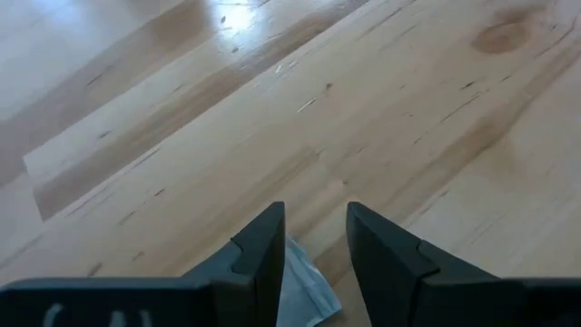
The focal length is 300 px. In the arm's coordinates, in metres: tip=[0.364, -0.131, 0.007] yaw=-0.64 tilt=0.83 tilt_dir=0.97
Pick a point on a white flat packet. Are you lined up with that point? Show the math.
White flat packet: at (304, 290)
Spot straight below the gripper: (319, 219)
Gap right in the picture ≈ -0.006 m
Gap up in the picture ≈ -0.025 m
Picture right, in the arm's axes = (cos(yaw), sin(yaw)) = (cos(-0.64), sin(-0.64)) = (0.802, -0.597)
Picture up, in the arm's axes = (-sin(yaw), cos(yaw)) = (0.597, 0.802)
Move = gap right × picture right + gap up × picture up = -0.006 × (0.802, -0.597) + (-0.025) × (0.597, 0.802) = (-0.020, -0.016) m
New position = tip + move = (0.364, -0.131) + (-0.020, -0.016) = (0.344, -0.147) m
Length of the move = √((-0.020)² + (-0.016)²) = 0.026 m
Lined up (within 0.02 m)? 0.026 ≥ 0.02, so no
